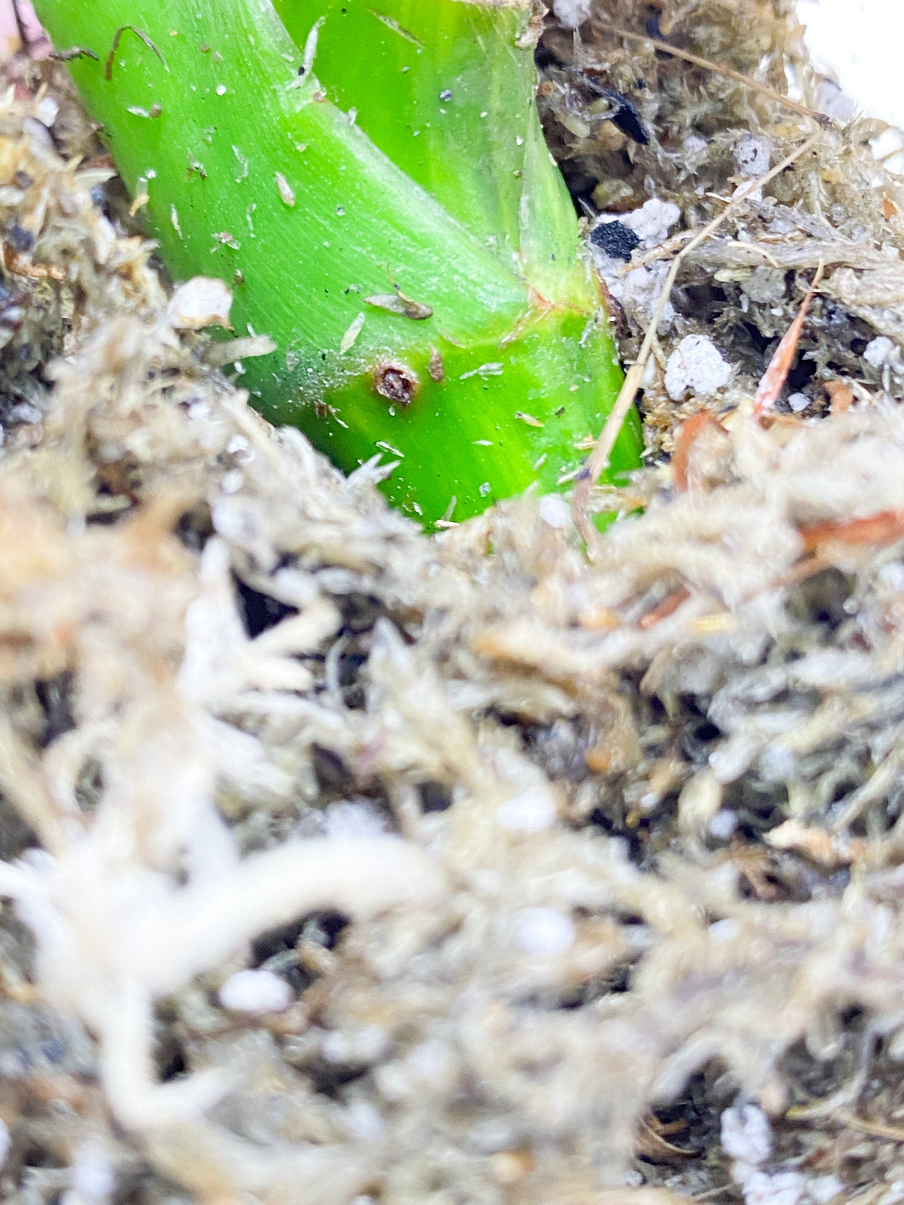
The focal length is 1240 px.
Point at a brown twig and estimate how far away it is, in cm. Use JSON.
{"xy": [647, 342], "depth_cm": 7.4}
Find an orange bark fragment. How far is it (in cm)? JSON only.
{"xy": [784, 356], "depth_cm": 7.4}
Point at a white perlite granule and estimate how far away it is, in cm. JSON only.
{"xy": [256, 992], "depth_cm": 5.4}
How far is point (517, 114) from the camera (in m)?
0.071
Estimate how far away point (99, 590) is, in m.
0.052
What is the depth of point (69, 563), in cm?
5.2
